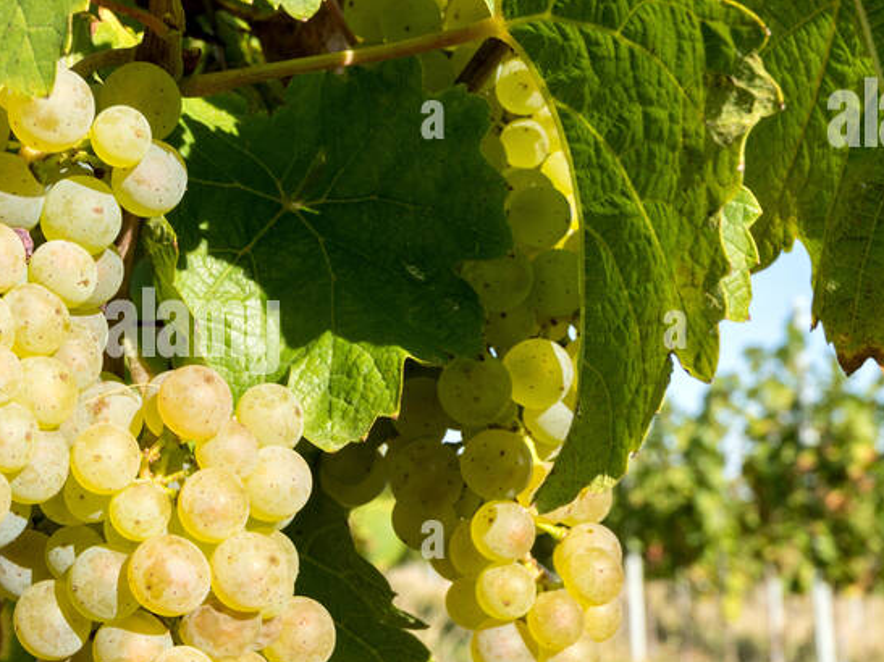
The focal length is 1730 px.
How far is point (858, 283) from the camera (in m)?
0.355
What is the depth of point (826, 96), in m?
0.353
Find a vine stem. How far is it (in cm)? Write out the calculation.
Position in the image: (345, 58)
Endpoints: (180, 87), (505, 28)
Span in the image = √((505 - 180)² + (87 - 28)²) = 330 px
Physical span ≈ 6.0 cm
Distance = focal length × physical span / span in the image = 1730 × 6.0 / 330 = 31.5 cm
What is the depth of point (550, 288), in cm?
34.0
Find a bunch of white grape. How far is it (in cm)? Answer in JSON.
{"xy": [506, 430], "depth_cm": 34.6}
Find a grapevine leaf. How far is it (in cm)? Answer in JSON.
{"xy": [618, 94], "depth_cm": 28.9}
